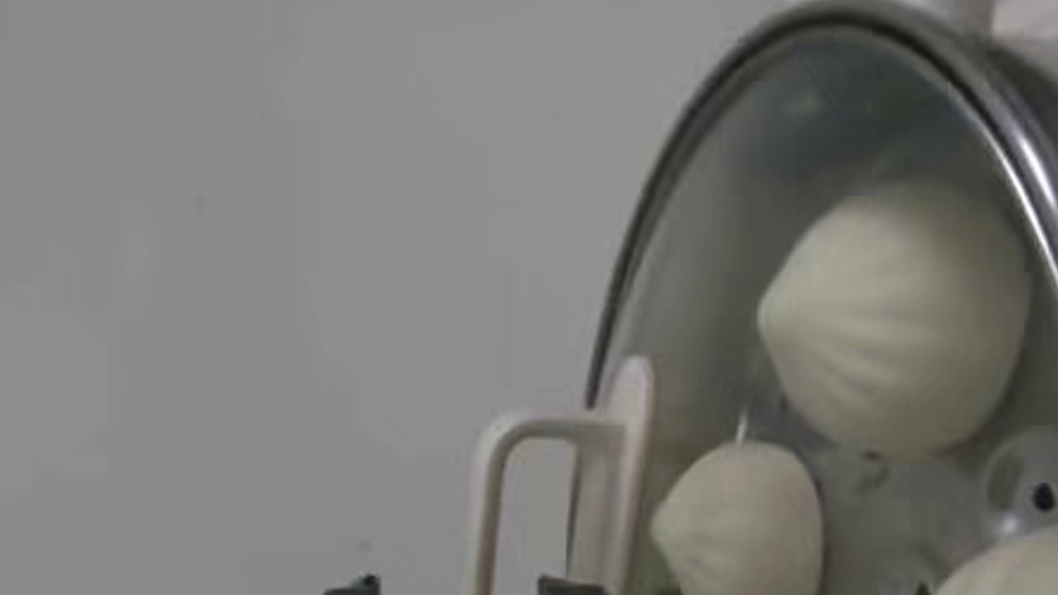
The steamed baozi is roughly 66 mm across.
